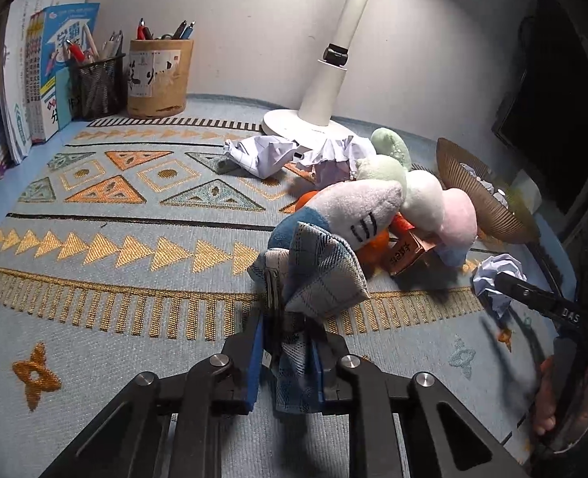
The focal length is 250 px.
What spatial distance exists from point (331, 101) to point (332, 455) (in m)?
0.402

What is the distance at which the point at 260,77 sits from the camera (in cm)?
35.4

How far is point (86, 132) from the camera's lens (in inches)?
9.02

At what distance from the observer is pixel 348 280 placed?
9.5 cm

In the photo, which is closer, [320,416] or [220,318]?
[320,416]

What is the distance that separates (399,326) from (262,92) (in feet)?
1.334

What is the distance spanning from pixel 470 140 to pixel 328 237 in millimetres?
652

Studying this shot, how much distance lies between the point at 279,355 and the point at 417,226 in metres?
0.139

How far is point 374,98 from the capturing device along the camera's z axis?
0.405m

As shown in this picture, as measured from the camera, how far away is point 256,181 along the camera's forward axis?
0.234m

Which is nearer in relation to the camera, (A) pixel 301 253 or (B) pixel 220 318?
(A) pixel 301 253

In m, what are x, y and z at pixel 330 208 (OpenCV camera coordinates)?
(0.018, -0.015, 0.119)

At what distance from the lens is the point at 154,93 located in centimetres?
25.8

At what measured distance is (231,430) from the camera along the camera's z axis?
90 mm

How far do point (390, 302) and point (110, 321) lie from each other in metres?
0.193

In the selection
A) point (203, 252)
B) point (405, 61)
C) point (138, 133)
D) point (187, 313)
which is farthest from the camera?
point (405, 61)

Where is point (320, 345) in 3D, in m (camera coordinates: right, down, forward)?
(0.011, 0.042, 0.090)

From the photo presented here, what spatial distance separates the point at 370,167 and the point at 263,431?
179mm

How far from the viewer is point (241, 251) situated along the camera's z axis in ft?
0.557

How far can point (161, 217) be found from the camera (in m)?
0.170

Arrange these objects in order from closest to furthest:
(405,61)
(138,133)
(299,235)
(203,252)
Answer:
(299,235)
(203,252)
(138,133)
(405,61)

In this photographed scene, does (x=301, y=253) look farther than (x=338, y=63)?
No

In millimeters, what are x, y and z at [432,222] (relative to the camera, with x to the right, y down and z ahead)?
(107, -14, 169)
